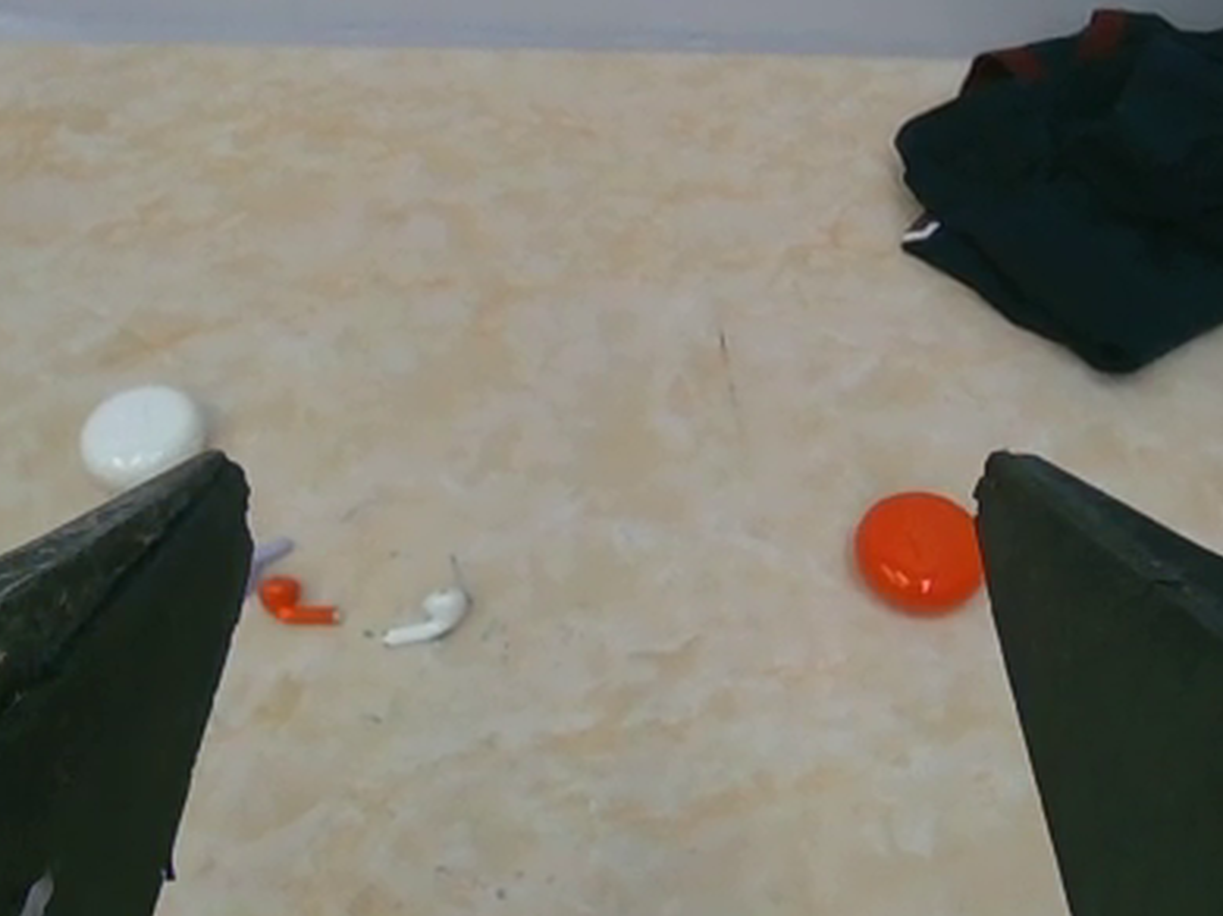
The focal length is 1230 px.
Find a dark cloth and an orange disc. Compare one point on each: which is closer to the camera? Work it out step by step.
Dark cloth: pixel (1124, 180), depth ≈ 55.6 cm
Orange disc: pixel (920, 556), depth ≈ 44.9 cm
Compare the depths: 44.9 < 55.6
Closer to the camera: orange disc
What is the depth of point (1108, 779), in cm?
11.0
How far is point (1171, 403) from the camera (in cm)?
52.4
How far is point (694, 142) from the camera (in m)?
0.66
